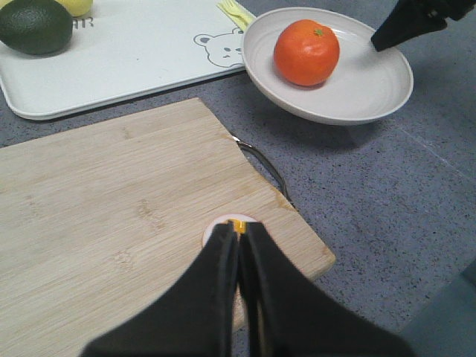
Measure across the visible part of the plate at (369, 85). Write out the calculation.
Physical span ≈ 18.9 cm
Edge pixels: (242, 39), (409, 95)
Span in pixels = √((409 − 242)² + (95 − 39)²) = 176 px
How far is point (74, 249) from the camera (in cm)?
27.9
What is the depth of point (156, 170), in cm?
34.3
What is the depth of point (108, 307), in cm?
25.3
